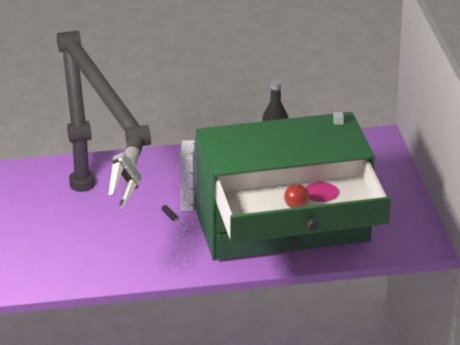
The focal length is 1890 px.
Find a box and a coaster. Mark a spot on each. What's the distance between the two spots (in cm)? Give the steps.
Box: at (187, 175), depth ≈ 540.8 cm
Coaster: at (322, 191), depth ≈ 520.0 cm
Gap across the image ≈ 37.6 cm
Depth gap = 540.8 − 520.0 = 20.8 cm
Straight-line distance = √(gap across the image² + depth gap²) = √(37.6² + 20.8²) = 43.0 cm
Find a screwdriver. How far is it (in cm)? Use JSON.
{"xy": [170, 213], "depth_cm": 542.8}
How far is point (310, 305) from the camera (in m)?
6.228
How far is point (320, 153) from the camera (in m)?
5.203
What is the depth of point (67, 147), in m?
7.042
